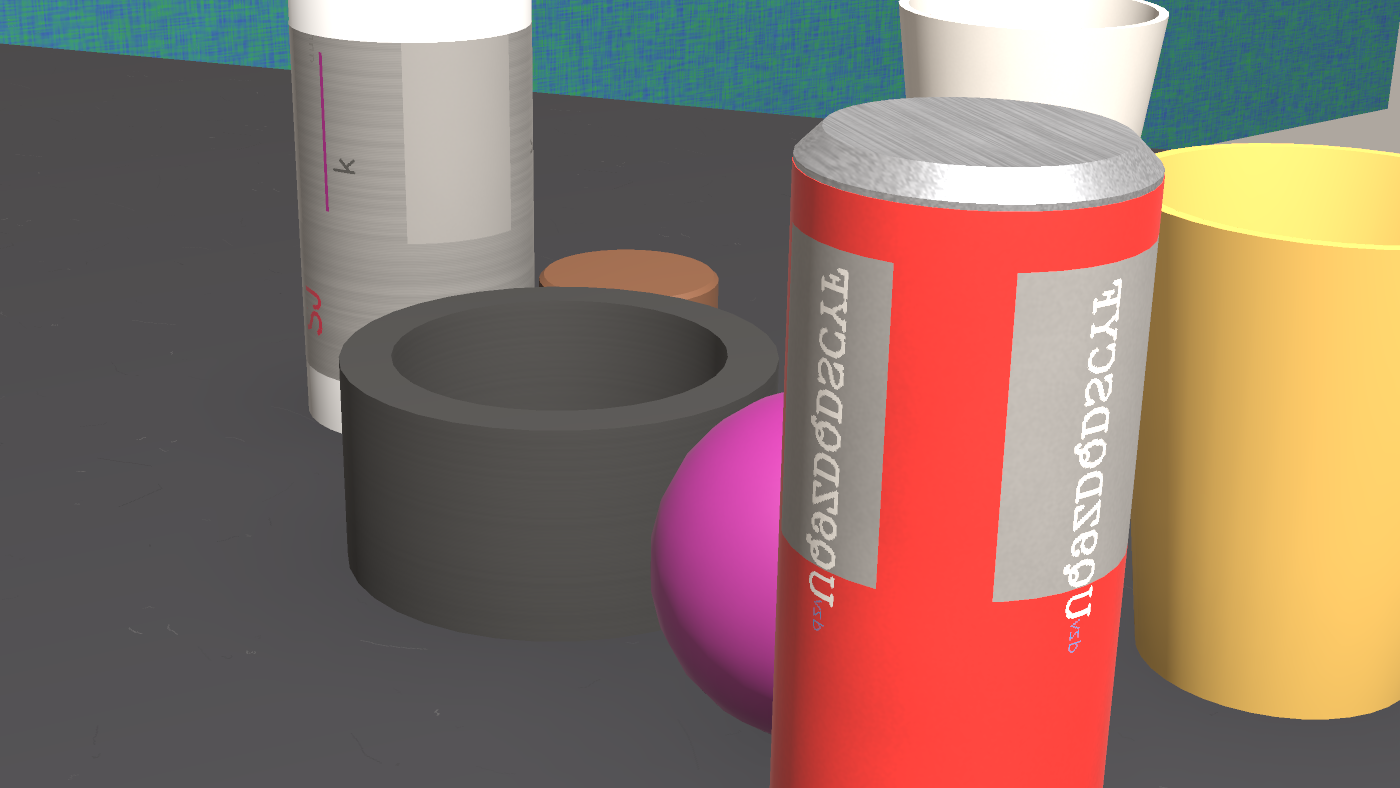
Of the spot at pixel <414, 227> and the cup at pixel <1273, 432>, which lies nearer to the camera?
the cup at pixel <1273, 432>
Now find how far the spot at pixel <1247, 407> is from the cup at pixel <1273, 432>. (in millimetres)
approx. 7 millimeters
Which one is closer to the lens, the spot at pixel <954, 420> or the spot at pixel <944, 94>, in this image?
the spot at pixel <954, 420>
depth of the spot at pixel <1113, 727>
(in millimetres)
approx. 397 millimeters
is the spot at pixel <1247, 407> further away than 700 millimeters from cam
Yes or no?
no
